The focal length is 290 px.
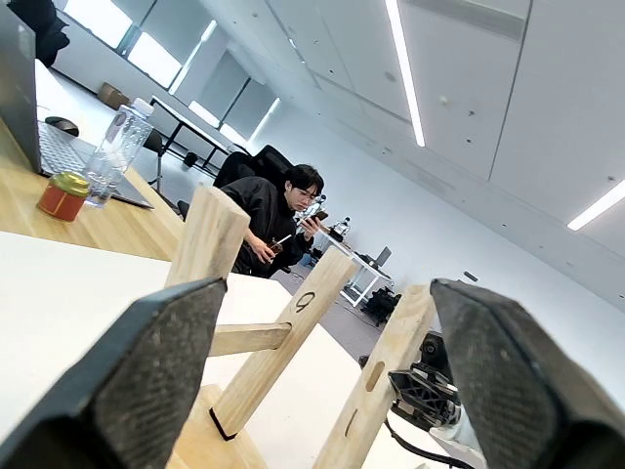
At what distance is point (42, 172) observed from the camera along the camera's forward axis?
0.54 m

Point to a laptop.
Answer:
[20,98]

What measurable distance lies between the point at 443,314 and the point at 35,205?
2.008 ft

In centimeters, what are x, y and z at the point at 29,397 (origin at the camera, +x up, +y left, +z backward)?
(-11.5, 23.7, -23.7)

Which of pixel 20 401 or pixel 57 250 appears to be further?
pixel 57 250

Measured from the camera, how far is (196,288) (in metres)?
0.08

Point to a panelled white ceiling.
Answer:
(508,117)

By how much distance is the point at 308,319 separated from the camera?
0.28 m

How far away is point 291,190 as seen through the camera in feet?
4.74

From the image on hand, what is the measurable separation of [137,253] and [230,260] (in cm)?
45.1

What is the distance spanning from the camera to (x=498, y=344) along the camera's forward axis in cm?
6.0

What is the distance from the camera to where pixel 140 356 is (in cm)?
5.3

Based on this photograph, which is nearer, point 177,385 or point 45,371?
point 177,385

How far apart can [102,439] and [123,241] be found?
585 millimetres

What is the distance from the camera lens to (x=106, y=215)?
0.57 meters

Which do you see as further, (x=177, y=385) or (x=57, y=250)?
(x=57, y=250)

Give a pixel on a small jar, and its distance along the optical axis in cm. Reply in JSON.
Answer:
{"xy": [62, 195], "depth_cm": 45.7}

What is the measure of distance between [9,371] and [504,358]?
0.36m

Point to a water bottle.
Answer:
(115, 147)

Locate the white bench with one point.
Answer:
(59, 283)

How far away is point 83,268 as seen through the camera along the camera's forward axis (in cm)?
39.8

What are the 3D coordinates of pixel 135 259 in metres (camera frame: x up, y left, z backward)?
(-0.005, 0.308, -0.492)

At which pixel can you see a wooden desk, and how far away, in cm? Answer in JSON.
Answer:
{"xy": [89, 220], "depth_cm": 51.7}
